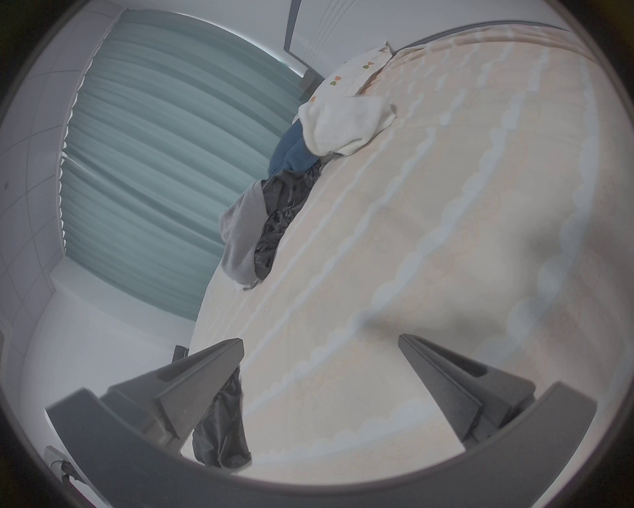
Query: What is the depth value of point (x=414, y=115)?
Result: 7.0 inches.
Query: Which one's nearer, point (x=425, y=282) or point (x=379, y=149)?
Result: Point (x=425, y=282).
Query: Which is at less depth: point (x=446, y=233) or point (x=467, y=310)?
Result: Point (x=467, y=310).
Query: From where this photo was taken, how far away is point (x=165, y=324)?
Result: 74.6 inches.
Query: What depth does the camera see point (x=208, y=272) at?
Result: 71.5 inches.
